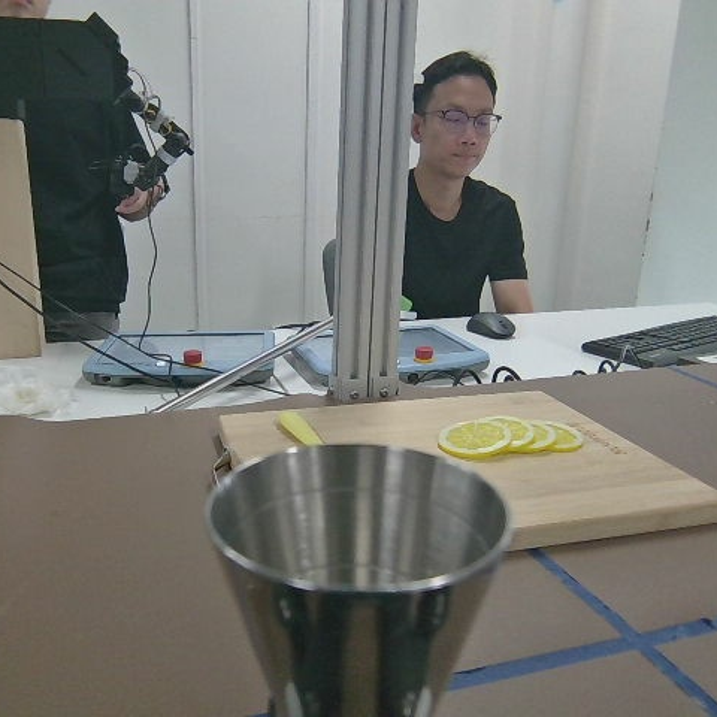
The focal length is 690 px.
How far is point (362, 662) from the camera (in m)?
0.10
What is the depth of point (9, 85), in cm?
109.0
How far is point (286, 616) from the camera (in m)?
0.10
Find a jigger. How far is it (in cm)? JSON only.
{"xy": [362, 551], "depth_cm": 13.3}
